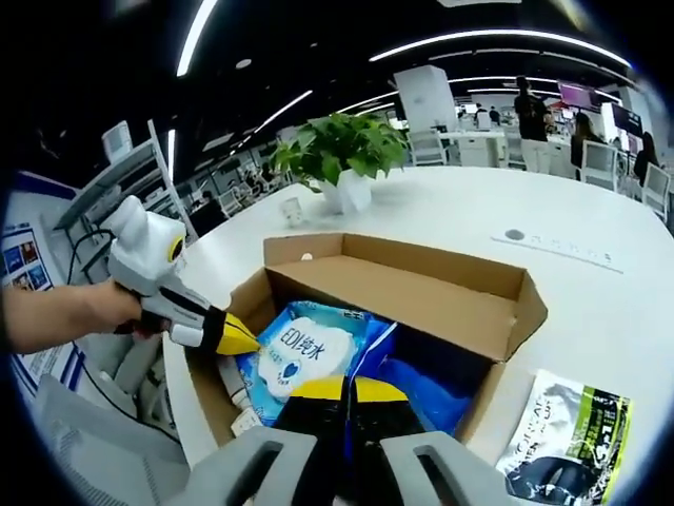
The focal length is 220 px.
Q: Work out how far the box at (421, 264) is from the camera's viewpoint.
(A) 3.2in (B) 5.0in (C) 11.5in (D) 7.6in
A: C
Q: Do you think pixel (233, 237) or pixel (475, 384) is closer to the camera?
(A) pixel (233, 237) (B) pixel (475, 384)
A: B
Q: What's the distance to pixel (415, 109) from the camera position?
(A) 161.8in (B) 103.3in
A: A
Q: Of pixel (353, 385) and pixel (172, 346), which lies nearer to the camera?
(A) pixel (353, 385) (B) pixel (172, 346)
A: A
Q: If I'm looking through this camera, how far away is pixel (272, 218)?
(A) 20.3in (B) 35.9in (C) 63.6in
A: B
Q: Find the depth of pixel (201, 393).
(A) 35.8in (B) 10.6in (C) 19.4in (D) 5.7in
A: D
